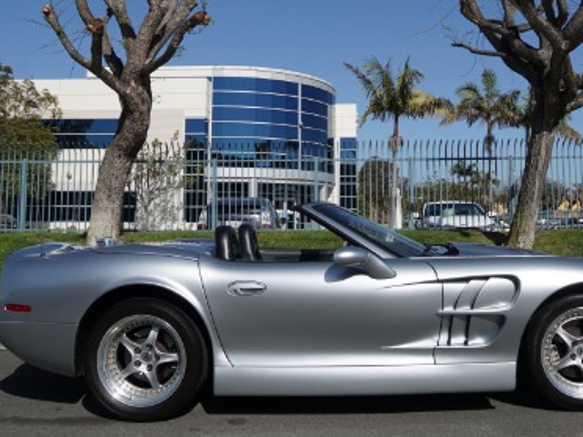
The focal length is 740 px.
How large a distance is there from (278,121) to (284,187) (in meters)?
34.8

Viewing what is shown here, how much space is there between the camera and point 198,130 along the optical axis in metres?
46.4

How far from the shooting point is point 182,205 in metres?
16.8

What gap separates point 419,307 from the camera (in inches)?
168

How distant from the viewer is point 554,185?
51.7 ft

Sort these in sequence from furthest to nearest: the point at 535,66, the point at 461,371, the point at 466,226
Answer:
the point at 466,226, the point at 535,66, the point at 461,371

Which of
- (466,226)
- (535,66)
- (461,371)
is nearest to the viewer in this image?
(461,371)

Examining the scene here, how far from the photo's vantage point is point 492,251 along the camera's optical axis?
4818 millimetres

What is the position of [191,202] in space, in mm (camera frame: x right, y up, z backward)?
(-2217, 357, -16763)

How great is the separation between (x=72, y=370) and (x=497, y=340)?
2558 mm

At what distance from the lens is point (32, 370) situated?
6.18m

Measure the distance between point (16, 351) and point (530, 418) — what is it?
318 centimetres

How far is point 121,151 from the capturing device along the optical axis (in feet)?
45.8

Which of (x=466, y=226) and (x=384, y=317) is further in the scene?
(x=466, y=226)

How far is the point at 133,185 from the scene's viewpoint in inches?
680

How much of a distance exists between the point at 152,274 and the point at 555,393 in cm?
251

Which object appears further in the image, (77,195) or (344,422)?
(77,195)

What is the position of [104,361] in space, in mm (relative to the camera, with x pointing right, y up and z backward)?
(-1118, -854, -4565)

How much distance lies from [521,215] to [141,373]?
1016 centimetres

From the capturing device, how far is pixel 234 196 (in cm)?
1672

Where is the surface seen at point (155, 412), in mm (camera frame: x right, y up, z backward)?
(-795, -1147, -4475)

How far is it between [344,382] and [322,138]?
164ft

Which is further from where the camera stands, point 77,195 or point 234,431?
point 77,195
